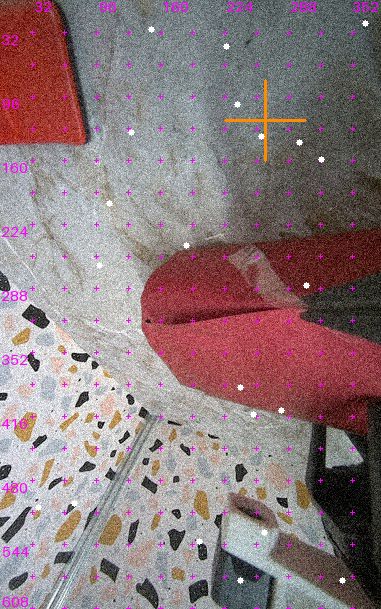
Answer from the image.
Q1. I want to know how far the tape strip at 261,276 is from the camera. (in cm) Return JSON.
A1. {"result_cm": 12.0}

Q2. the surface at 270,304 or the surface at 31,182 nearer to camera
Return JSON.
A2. {"result": "surface at 270,304"}

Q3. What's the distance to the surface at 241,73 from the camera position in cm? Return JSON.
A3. {"result_cm": 10.7}

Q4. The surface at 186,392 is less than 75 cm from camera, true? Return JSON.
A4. {"result": true}

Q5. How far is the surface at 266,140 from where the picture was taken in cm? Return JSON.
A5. {"result_cm": 12.1}

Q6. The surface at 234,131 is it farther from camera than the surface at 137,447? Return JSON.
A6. {"result": false}

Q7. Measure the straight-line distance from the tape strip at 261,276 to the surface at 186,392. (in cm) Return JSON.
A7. {"result_cm": 40.2}

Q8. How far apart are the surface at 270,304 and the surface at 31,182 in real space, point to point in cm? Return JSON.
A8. {"result_cm": 24.2}

